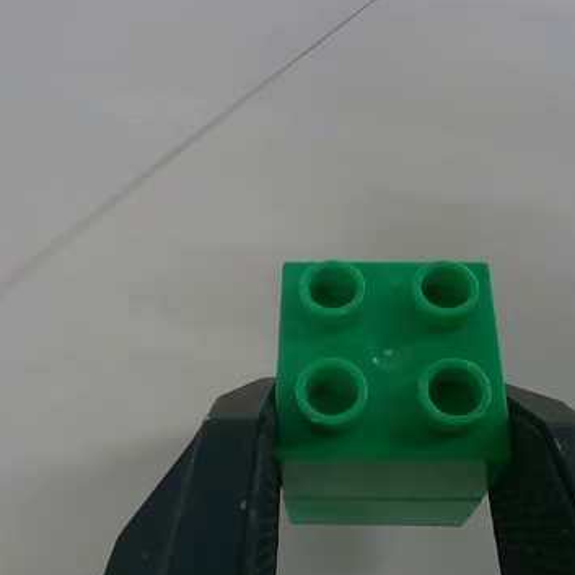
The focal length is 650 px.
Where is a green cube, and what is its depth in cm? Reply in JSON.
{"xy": [390, 377], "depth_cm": 8.7}
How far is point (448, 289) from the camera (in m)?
0.093
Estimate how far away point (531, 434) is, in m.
0.077
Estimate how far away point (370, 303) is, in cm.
9.2
